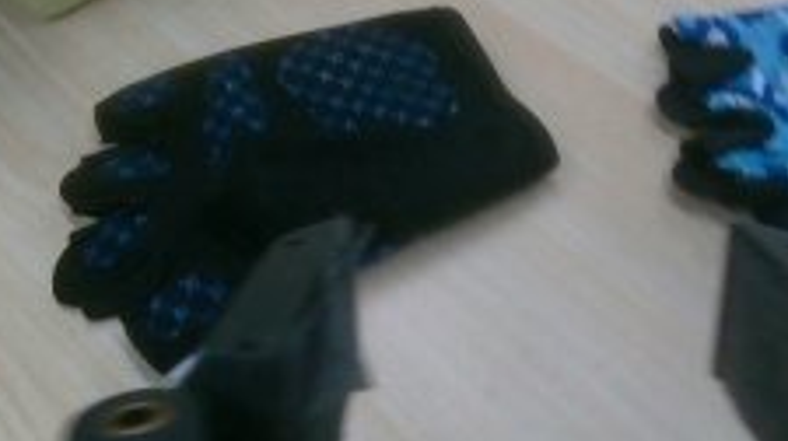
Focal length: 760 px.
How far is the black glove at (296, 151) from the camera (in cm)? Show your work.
True size: about 12.7 cm
Edge pixels: (55, 275), (486, 55)
Size in pixels = sqrt((486 - 55)^2 + (275 - 55)^2) = 484 px
Depth = focal length * true size / size in pixels = 760 * 12.7 / 484 = 19.9 cm
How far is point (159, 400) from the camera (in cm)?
6.9
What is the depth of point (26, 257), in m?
0.194
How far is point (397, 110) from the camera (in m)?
0.205
